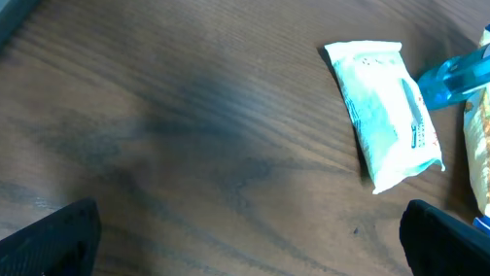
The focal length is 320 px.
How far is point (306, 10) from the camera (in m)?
0.286
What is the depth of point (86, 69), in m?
0.194
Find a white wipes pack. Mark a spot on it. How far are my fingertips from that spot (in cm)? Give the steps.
Where the fingertips would meet: at (244, 217), depth ≈ 9.5 cm
White wipes pack: at (385, 104), depth ≈ 23.7 cm
Ahead = object depth − fingertip depth = 23.7 − 9.5 = 14.2 cm
Right of the fingertips ≈ 10.5 cm
Down from the fingertips ≈ -3.5 cm
Distance = √(ahead² + right² + down²) = √(14.2² + 10.5² + (-3.5)²) = 18.0 cm
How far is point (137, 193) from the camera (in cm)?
18.2
